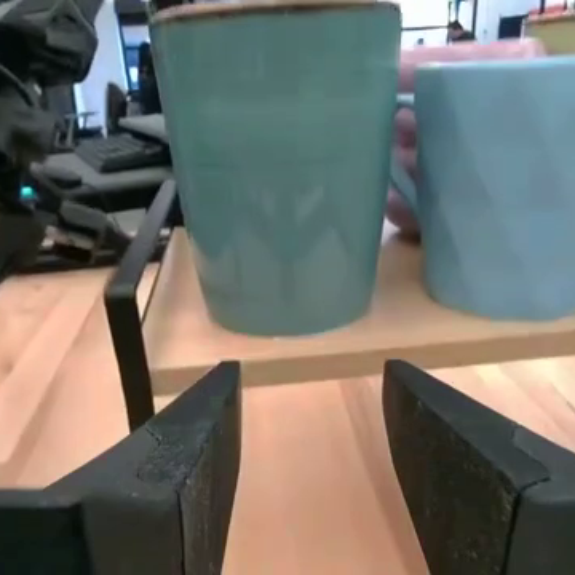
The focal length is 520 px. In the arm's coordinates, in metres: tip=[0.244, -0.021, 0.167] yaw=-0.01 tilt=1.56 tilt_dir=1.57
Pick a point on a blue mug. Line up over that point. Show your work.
Blue mug: pixel (534, 125)
Going straight down, the gripper lands: below the image
Error right in the image ~ 0.085 m
Error up in the image ~ 0.096 m
Image right, in the arm's axes = (cos(yaw), sin(yaw)) = (cos(-0.01), sin(-0.01)) = (1.000, -0.010)
Image up, in the arm's axes = (-sin(yaw), cos(yaw)) = (0.010, 1.000)
Move = error right * image right + error up * image up = 0.085 * (1.000, -0.010) + 0.096 * (0.010, 1.000) = (0.086, 0.095) m
Goal = tip + move = (0.244, -0.021) + (0.086, 0.095) = (0.330, 0.074) m
Length of the move = sqrt(0.086**2 + 0.095**2) = 0.128 m
Already lined up (within 0.02 m)? 0.128 >= 0.02, so no
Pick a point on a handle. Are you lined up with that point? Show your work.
Handle: pixel (403, 182)
Going straight down, the gripper lands: below the image
Error right in the image ~ 0.056 m
Error up in the image ~ 0.169 m
Image right, in the arm's axes = (cos(yaw), sin(yaw)) = (cos(-0.01), sin(-0.01)) = (1.000, -0.010)
Image up, in the arm's axes = (-sin(yaw), cos(yaw)) = (0.010, 1.000)
Move = error right * image right + error up * image up = 0.056 * (1.000, -0.010) + 0.169 * (0.010, 1.000) = (0.058, 0.168) m
Goal = tip + move = (0.244, -0.021) + (0.058, 0.168) = (0.302, 0.147) m
Length of the move = sqrt(0.058**2 + 0.168**2) = 0.178 m
Lined up (within 0.02 m)? 0.178 >= 0.02, so no
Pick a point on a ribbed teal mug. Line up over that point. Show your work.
Ribbed teal mug: pixel (275, 71)
Going straight down, the gripper lands: below the image
Error right in the image ~ -0.006 m
Error up in the image ~ 0.084 m
Image right, in the arm's axes = (cos(yaw), sin(yaw)) = (cos(-0.01), sin(-0.01)) = (1.000, -0.010)
Image up, in the arm's axes = (-sin(yaw), cos(yaw)) = (0.010, 1.000)
Move = error right * image right + error up * image up = -0.006 * (1.000, -0.010) + 0.084 * (0.010, 1.000) = (-0.005, 0.084) m
Goal = tip + move = (0.244, -0.021) + (-0.005, 0.084) = (0.239, 0.063) m
Length of the move = sqrt((-0.005)**2 + 0.084**2) = 0.084 m
Already lined up (within 0.02 m)? 0.084 >= 0.02, so no
